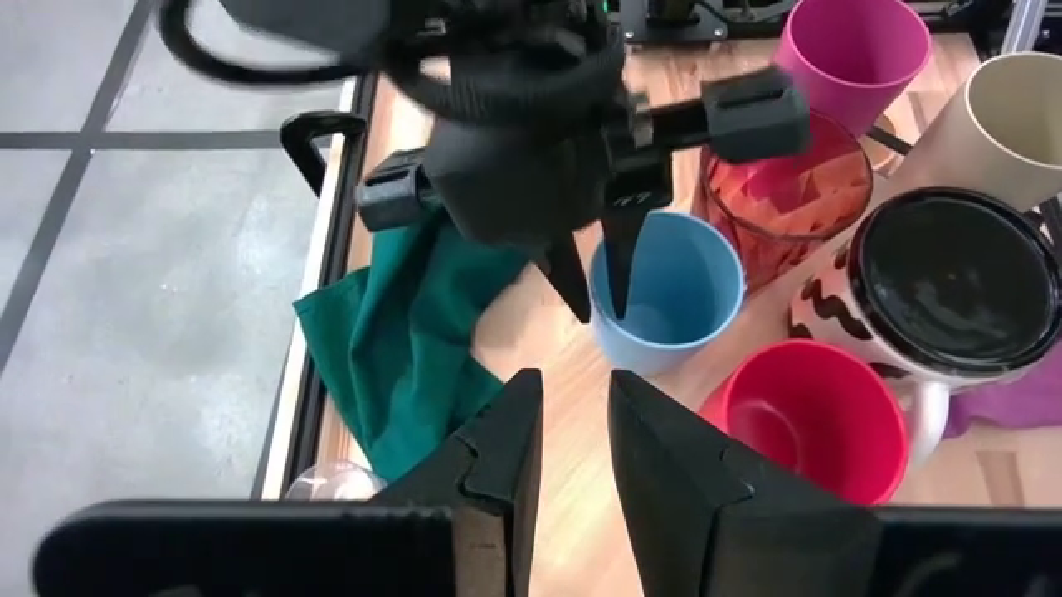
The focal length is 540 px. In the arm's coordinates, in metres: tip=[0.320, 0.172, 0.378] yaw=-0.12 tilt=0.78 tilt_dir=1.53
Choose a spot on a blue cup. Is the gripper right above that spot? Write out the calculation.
Blue cup: at (687, 274)
Going straight down, the gripper lands at: (583, 495)
Gap right in the image: about 0.065 m
Gap up in the image: about 0.116 m
Image right, in the arm's axes = (cos(yaw), sin(yaw)) = (cos(-0.12), sin(-0.12)) = (0.993, -0.120)
Image up, in the arm's axes = (-sin(yaw), cos(yaw)) = (0.120, 0.993)
Move = gap right * image right + gap up * image up = 0.065 * (0.993, -0.120) + 0.116 * (0.120, 0.993) = (0.078, 0.107) m
New position = tip + move = (0.320, 0.172) + (0.078, 0.107) = (0.398, 0.279) m
Distance to move = sqrt(0.078^2 + 0.107^2) = 0.132 m
Lined up (within 0.02 m)? 0.132 >= 0.02, so no
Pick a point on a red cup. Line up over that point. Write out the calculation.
Red cup: at (802, 403)
Going straight down, the gripper lands at: (583, 495)
Gap right in the image: about 0.128 m
Gap up in the image: about 0.048 m
Image right, in the arm's axes = (cos(yaw), sin(yaw)) = (cos(-0.12), sin(-0.12)) = (0.993, -0.120)
Image up, in the arm's axes = (-sin(yaw), cos(yaw)) = (0.120, 0.993)
Move = gap right * image right + gap up * image up = 0.128 * (0.993, -0.120) + 0.048 * (0.120, 0.993) = (0.133, 0.032) m
New position = tip + move = (0.320, 0.172) + (0.133, 0.032) = (0.453, 0.204) m
Distance to move = sqrt(0.133^2 + 0.032^2) = 0.137 m
Lined up before the move (within 0.02 m)? 0.137 >= 0.02, so no
